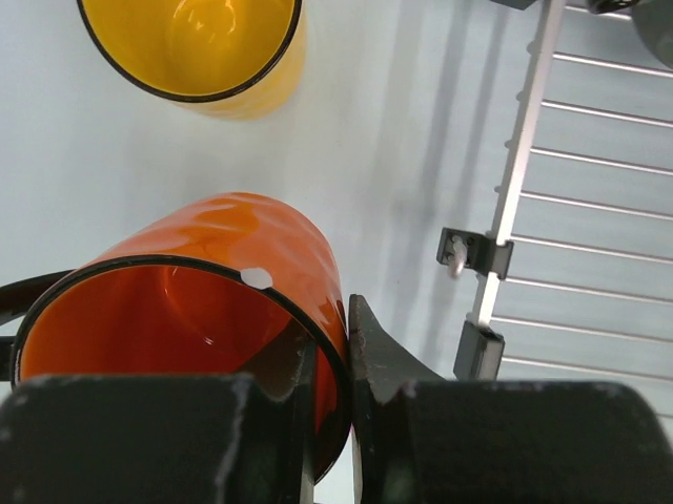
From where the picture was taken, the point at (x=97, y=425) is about 1.3 inches away.
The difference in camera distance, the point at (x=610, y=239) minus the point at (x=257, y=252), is 6.2 inches.
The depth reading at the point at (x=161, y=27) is 8.5 inches.
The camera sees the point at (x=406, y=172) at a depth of 10.1 inches.
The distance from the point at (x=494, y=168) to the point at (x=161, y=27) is 8.2 inches.
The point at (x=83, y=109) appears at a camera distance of 9.6 inches.
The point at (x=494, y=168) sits 10.1 inches from the camera.
